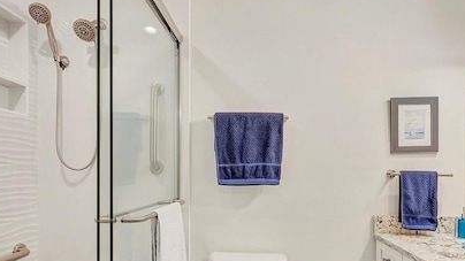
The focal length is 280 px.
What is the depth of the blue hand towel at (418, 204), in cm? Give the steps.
Endpoints: (418, 170), (418, 230)
True size ≈ 33.6 cm
Apparent size = 230 − 170 = 60 px
Depth = focal length × true size ÷ apparent size = 280 × 33.6 ÷ 60 = 156.8 cm
